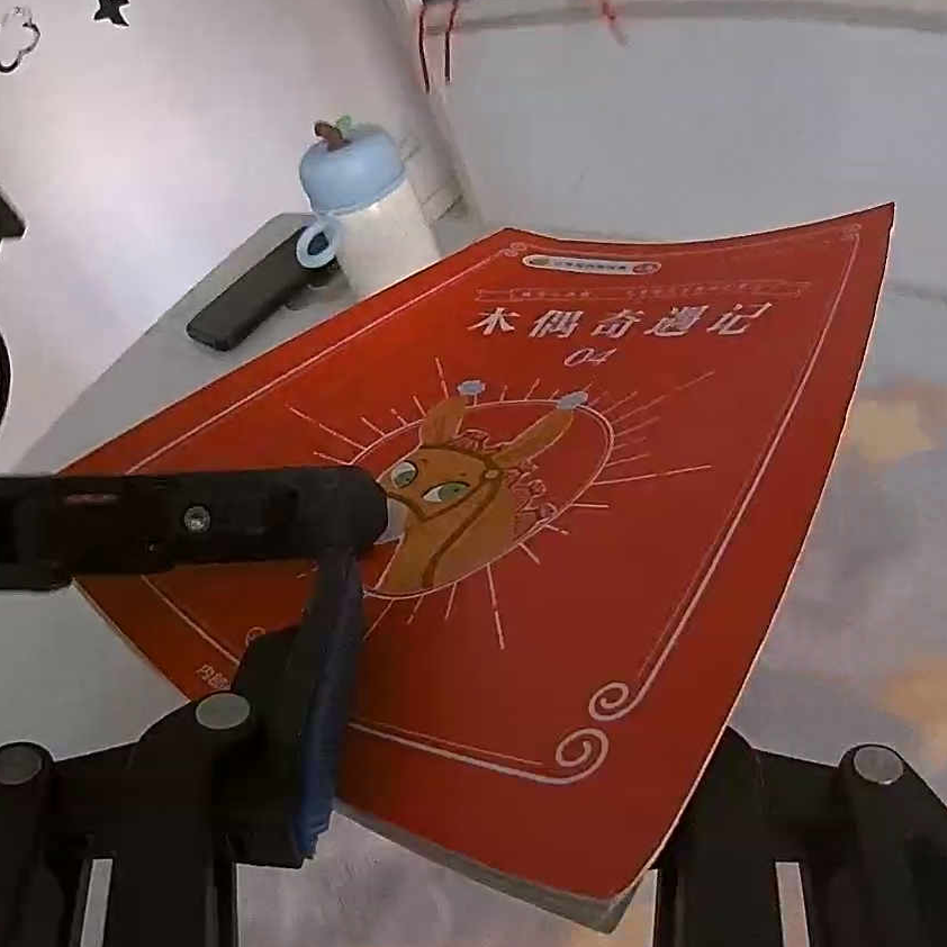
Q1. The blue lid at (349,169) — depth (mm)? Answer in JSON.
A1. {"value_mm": 414}

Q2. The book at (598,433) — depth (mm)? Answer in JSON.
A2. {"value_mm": 139}

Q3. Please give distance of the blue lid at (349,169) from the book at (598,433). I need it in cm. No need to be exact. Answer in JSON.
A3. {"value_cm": 32}

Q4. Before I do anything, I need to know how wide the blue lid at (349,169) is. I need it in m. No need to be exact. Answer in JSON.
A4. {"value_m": 0.06}

